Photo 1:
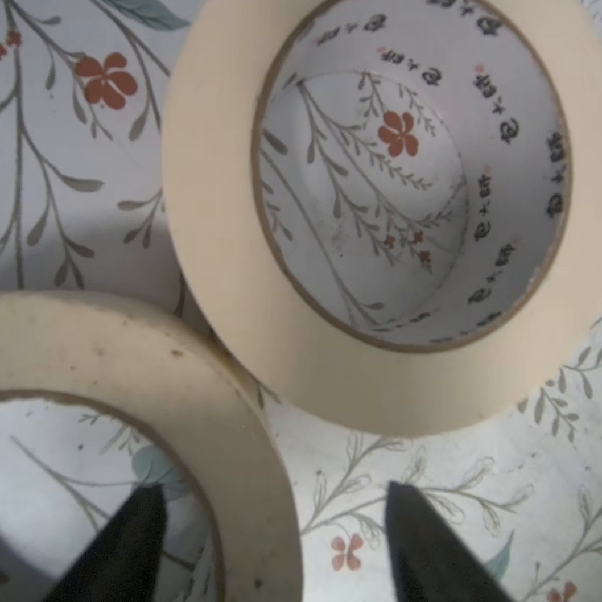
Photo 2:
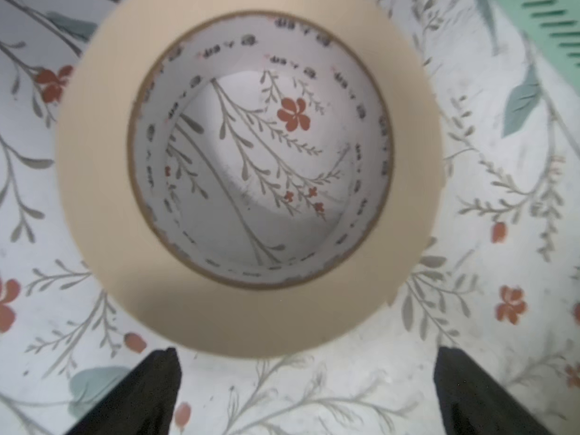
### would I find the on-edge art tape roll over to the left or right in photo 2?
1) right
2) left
2

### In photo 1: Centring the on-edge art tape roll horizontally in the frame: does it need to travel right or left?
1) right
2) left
2

